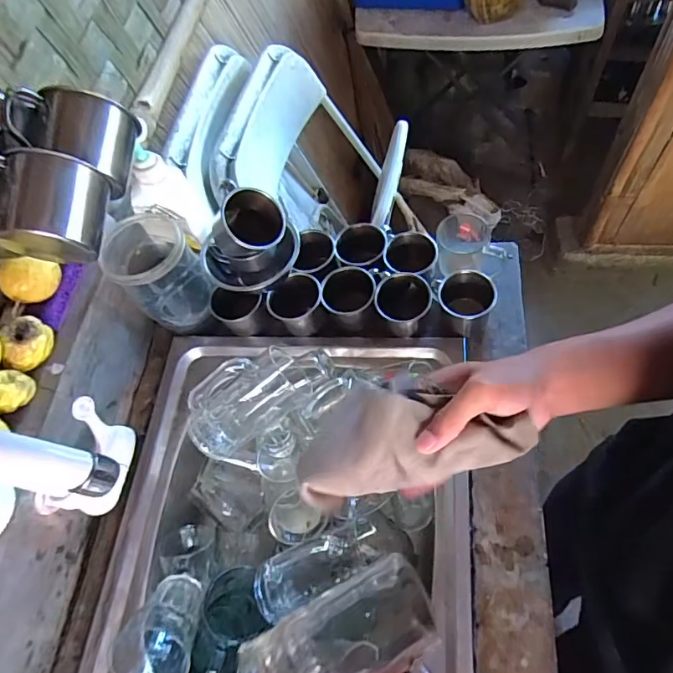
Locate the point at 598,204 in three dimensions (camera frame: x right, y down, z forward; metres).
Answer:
(0.806, -0.402, 1.364)

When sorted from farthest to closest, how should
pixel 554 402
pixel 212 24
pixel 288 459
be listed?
pixel 212 24, pixel 288 459, pixel 554 402

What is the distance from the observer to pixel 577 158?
174.7 centimetres

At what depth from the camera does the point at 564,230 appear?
5.210 ft

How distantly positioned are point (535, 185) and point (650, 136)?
73.8 centimetres

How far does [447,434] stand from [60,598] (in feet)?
1.574

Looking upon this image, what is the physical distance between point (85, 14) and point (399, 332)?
2.144 feet

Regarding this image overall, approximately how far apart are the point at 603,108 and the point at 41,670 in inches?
77.95

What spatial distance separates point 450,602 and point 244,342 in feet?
1.336

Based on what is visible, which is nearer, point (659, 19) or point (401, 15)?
point (401, 15)

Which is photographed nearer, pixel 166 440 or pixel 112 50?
pixel 166 440

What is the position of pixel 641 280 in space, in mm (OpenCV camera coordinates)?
(1074, -194, 1546)

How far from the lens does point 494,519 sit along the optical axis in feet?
1.708

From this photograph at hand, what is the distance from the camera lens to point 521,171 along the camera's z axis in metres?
1.886

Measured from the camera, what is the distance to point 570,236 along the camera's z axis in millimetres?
1560

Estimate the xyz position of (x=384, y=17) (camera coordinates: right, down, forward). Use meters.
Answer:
(0.161, -0.984, 1.457)

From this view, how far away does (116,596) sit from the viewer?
0.558 m

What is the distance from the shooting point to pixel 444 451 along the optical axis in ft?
1.160

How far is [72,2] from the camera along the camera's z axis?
0.724 meters

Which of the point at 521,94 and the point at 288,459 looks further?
the point at 521,94

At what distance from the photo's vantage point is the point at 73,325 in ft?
1.968

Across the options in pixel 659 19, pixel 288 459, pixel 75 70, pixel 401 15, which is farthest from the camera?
pixel 659 19

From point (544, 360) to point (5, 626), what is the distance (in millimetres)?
563
